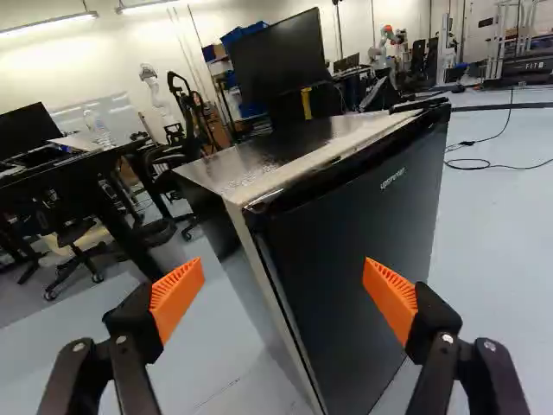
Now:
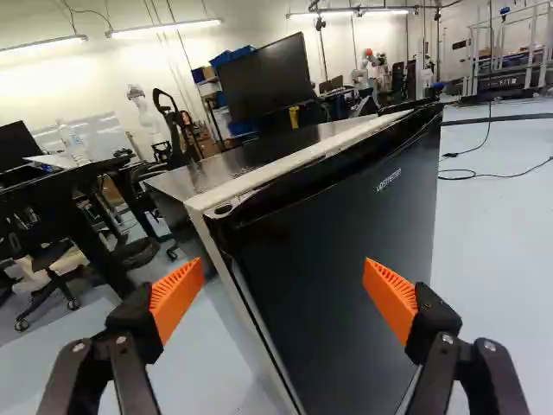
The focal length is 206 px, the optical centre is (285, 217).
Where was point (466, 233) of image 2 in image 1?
[473, 224]
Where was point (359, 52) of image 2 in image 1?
[377, 28]
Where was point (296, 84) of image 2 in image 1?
[310, 63]
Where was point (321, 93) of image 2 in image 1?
[336, 73]
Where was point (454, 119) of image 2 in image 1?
[474, 105]
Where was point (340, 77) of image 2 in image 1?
[357, 55]
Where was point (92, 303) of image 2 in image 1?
[116, 277]
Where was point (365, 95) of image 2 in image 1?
[381, 76]
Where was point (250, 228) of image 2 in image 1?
[278, 219]
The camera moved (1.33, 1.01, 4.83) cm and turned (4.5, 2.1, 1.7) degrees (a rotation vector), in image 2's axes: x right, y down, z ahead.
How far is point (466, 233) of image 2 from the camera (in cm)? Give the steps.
Same point in image 1: (473, 224)
Lens distortion: small
With the camera's turn undone = (473, 224) rotated by (-4.5, -2.1, -1.7) degrees = (461, 234)
Parallax in x = 461 - 466 = -5 px, too small to triangulate
Depth by eye: about 114.9 cm
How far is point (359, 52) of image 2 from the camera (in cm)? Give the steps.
Same point in image 1: (377, 28)
Lens distortion: too large to triangulate
Depth by eye: about 645.3 cm
